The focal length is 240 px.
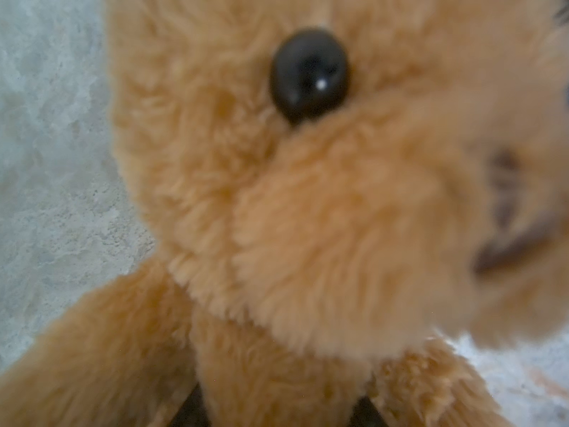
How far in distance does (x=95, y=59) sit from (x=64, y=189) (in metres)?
0.076

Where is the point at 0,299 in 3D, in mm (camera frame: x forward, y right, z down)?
(161, -207, 58)

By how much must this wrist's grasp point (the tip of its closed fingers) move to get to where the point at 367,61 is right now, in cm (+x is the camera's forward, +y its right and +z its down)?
(-3.3, 2.4, -8.9)

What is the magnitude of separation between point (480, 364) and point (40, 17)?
30.5cm

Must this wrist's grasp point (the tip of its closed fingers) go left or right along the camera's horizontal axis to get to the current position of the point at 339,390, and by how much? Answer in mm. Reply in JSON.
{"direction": "right", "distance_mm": 18}

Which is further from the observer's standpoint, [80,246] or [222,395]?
[80,246]

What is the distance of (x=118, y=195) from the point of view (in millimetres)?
143

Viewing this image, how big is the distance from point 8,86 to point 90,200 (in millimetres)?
83

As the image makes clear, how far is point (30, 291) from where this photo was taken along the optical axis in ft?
0.514

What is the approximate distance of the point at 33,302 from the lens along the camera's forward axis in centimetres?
15.7

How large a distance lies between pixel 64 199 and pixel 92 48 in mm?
86

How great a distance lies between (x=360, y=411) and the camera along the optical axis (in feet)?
0.199

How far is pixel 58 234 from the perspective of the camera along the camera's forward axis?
150mm

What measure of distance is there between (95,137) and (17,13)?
81 millimetres

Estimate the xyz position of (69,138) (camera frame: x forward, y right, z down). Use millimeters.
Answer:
(144, -132, -43)

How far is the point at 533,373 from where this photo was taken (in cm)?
12.2

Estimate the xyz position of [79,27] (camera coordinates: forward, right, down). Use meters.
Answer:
(0.137, -0.117, -0.099)

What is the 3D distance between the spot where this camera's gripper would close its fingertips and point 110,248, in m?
0.125

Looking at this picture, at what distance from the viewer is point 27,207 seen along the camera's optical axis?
0.151 meters

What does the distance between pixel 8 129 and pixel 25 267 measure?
8.5 centimetres

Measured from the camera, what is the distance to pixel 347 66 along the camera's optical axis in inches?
2.24

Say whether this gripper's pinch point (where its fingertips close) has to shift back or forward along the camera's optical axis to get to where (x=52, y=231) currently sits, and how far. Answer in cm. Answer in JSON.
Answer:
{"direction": "forward", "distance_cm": 5.9}

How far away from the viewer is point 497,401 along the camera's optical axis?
0.410ft

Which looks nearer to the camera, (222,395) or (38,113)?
(222,395)
